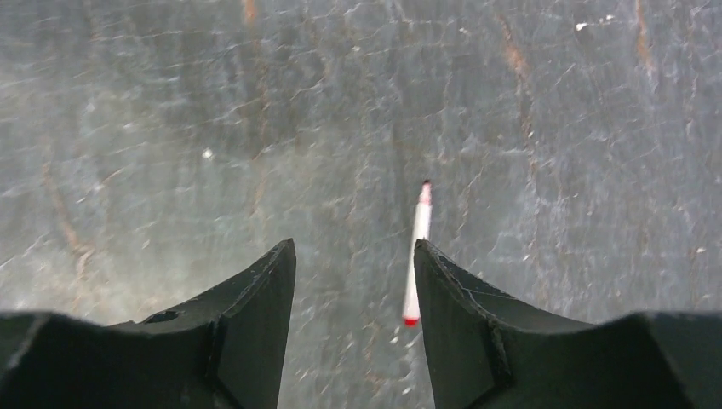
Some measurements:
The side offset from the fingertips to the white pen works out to 3.9 cm to the right.
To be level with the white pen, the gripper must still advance 4.9 cm.
